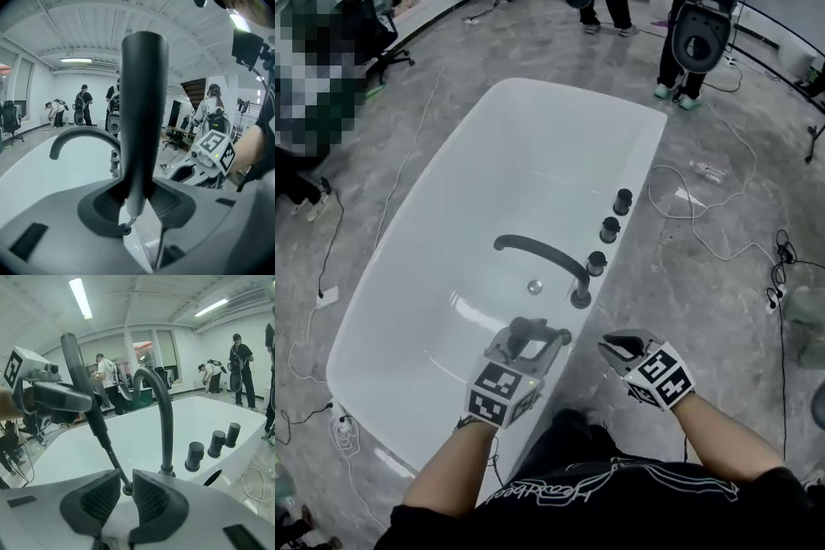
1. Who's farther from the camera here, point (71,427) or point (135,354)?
point (135,354)
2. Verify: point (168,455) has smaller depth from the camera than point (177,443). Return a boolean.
true
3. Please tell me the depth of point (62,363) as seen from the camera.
2.50 meters
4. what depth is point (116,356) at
3.00 meters
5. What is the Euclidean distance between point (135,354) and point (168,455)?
3.47 meters
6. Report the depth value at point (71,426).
2.71 meters
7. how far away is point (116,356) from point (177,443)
3.20 meters
